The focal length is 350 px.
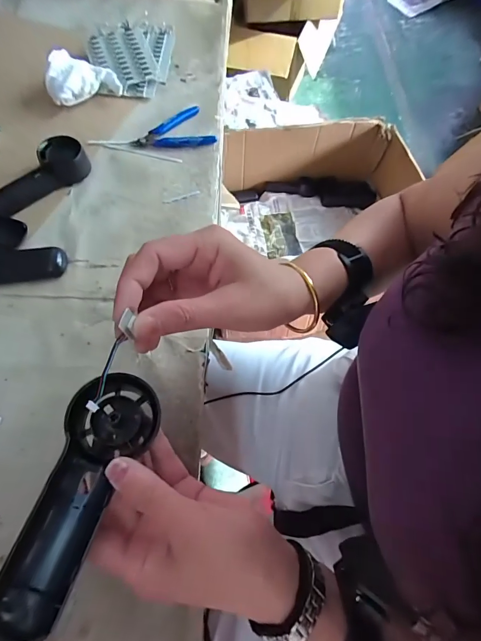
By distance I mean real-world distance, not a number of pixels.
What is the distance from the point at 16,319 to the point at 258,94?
115.1cm

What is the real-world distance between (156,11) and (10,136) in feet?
1.291

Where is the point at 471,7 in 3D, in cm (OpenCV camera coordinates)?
(124.3, -168.1, 189.3)

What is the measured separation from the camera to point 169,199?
0.480 meters

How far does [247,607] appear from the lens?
0.215 meters

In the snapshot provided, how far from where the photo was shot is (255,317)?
0.242 meters

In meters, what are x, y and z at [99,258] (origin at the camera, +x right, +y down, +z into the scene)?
(-0.172, -0.076, 0.430)

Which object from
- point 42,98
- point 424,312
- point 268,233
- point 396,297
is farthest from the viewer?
point 268,233

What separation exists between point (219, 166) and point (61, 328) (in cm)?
31.5

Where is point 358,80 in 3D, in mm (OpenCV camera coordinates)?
(619, -1263, 1850)

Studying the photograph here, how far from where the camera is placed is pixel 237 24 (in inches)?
57.95

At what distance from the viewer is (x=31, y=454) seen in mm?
329

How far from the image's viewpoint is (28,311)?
0.397 meters

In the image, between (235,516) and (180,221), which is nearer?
(235,516)

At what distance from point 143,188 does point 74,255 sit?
13.8 centimetres

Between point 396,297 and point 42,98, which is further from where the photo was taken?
point 42,98

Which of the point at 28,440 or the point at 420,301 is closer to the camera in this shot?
the point at 420,301

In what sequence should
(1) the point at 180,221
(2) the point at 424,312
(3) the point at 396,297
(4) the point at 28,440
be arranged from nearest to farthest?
(2) the point at 424,312, (3) the point at 396,297, (4) the point at 28,440, (1) the point at 180,221

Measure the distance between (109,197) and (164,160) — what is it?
10.2 centimetres

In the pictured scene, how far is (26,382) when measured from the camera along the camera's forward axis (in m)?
0.359

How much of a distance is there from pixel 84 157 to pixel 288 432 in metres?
0.447

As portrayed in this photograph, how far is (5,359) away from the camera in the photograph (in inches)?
14.56

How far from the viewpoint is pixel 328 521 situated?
32.6 cm
